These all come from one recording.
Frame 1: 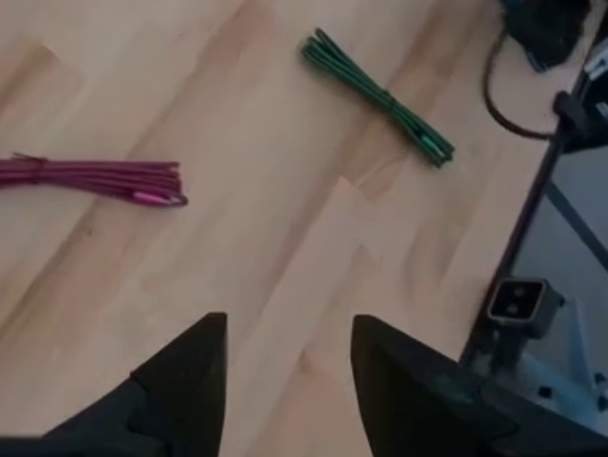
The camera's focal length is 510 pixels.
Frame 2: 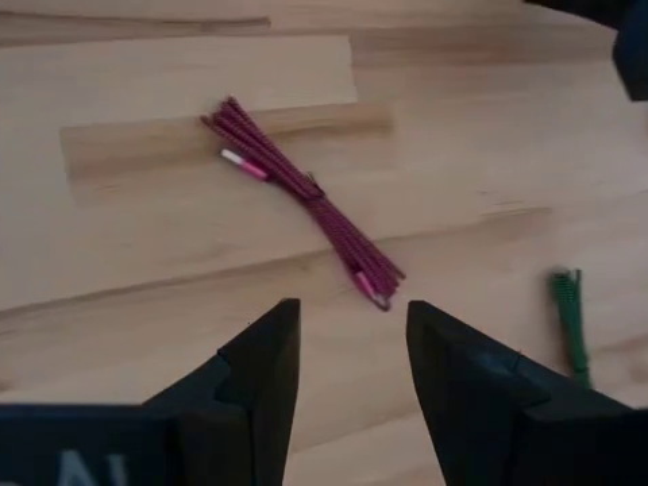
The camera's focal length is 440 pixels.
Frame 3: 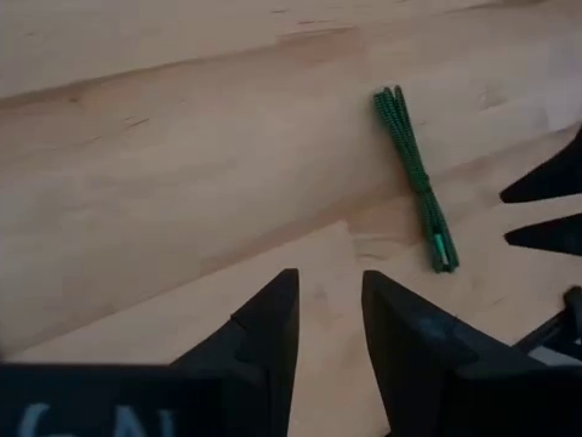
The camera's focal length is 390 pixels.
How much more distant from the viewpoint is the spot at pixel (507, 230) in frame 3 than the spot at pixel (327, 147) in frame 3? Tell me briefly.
My estimate is 3.5 inches.
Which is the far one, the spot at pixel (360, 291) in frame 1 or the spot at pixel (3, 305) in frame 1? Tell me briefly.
The spot at pixel (360, 291) in frame 1, I'd say.
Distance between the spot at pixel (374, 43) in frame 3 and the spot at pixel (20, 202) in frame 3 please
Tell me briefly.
10.7 inches
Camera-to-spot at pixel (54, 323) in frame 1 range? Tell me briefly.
I'd say 11.3 inches.
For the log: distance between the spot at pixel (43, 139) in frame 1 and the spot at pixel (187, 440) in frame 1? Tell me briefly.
Close to 11.0 inches.
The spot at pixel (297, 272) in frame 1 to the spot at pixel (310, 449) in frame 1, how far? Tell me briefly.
roughly 5.2 inches
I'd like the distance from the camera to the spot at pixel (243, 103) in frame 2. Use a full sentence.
The spot at pixel (243, 103) in frame 2 sits about 10.3 inches away.
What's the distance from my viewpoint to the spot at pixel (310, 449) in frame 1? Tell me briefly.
14.9 inches, roughly.
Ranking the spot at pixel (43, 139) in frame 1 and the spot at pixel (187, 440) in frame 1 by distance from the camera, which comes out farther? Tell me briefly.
The spot at pixel (43, 139) in frame 1 is more distant.
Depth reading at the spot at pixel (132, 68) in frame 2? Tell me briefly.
I'd estimate 9.4 inches.
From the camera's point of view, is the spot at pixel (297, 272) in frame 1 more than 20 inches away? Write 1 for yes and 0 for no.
0
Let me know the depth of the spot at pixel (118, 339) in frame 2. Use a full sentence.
The camera is 10.1 inches from the spot at pixel (118, 339) in frame 2.
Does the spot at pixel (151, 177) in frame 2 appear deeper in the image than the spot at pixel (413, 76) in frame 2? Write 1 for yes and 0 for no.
0
